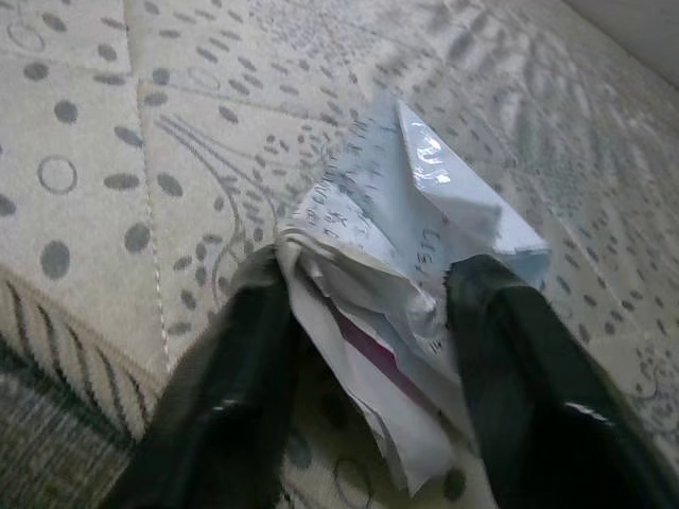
What's the depth to point (298,195)?
A. 6 centimetres
B. 13 centimetres
C. 3 centimetres
D. 1 centimetre
Answer:
B
Judge whether point (482,230) lies more than 20 centimetres away from the camera.
A. No
B. Yes
Answer:
A
delta depth point (629,367) vs point (361,355)?
A. 8 centimetres
B. 2 centimetres
C. 4 centimetres
Answer:
A
Am I right that point (248,110) is closer to the camera than point (425,353), or not?
A. No
B. Yes
Answer:
A
Compute the depth of point (486,99) in camera coordinates.
A. 44 centimetres
B. 27 centimetres
C. 74 centimetres
Answer:
B
